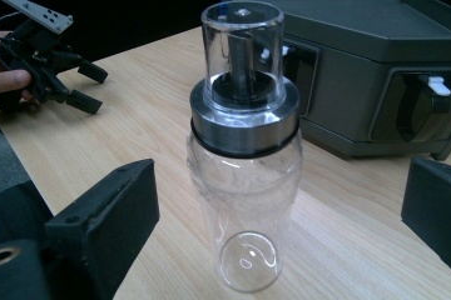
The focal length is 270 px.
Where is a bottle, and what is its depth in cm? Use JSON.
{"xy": [244, 159], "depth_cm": 11.8}
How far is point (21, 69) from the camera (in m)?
0.34
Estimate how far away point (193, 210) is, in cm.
27.3
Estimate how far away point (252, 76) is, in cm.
10.8
